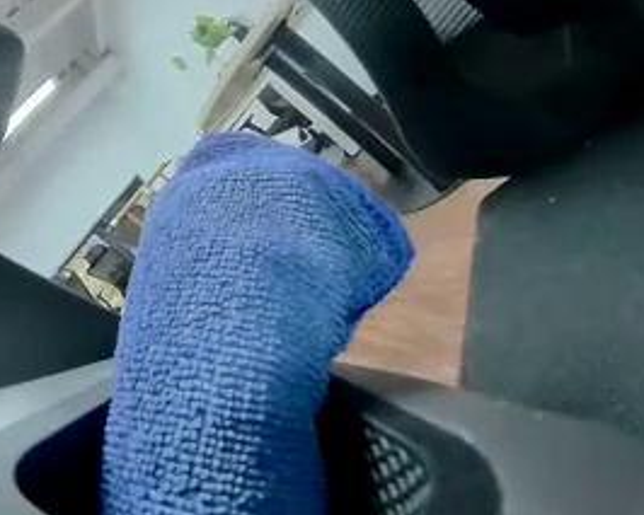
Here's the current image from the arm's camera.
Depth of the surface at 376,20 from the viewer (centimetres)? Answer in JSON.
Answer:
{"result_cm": 18.2}
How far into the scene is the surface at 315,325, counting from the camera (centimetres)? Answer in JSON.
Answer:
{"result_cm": 8.2}
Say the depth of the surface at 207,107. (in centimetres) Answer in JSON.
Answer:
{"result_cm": 91.0}
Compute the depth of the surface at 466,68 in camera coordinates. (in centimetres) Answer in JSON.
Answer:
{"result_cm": 19.5}
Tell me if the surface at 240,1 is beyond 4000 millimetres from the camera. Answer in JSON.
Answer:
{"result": false}
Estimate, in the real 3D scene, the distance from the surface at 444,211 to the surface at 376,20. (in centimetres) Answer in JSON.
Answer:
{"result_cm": 100.2}
